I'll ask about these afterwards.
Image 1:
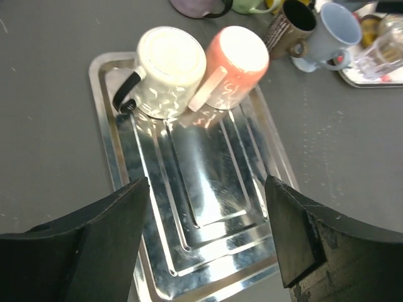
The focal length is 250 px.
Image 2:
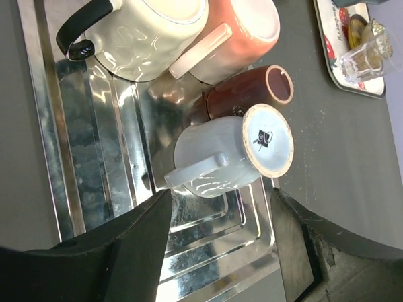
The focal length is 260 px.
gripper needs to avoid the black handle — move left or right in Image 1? Right
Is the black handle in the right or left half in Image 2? Left
